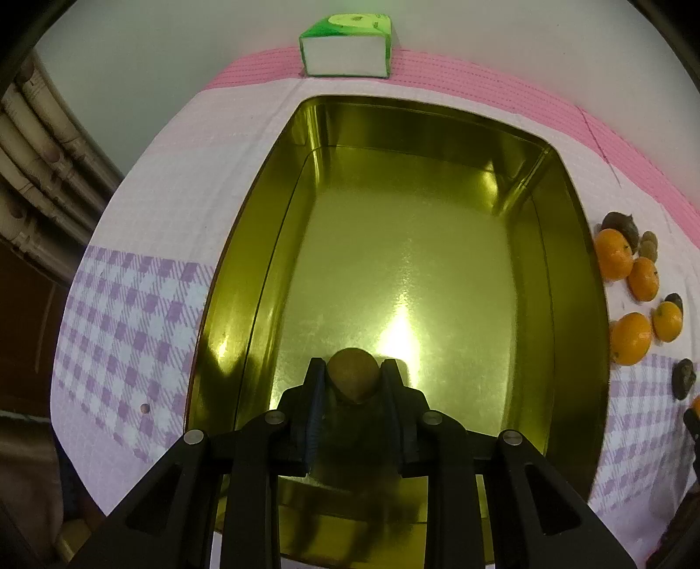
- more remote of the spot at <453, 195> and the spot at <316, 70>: the spot at <316, 70>
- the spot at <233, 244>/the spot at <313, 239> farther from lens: the spot at <313, 239>
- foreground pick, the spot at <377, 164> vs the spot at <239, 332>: the spot at <239, 332>
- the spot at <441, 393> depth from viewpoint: 12.2 cm
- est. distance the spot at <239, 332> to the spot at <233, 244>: 4.1 cm
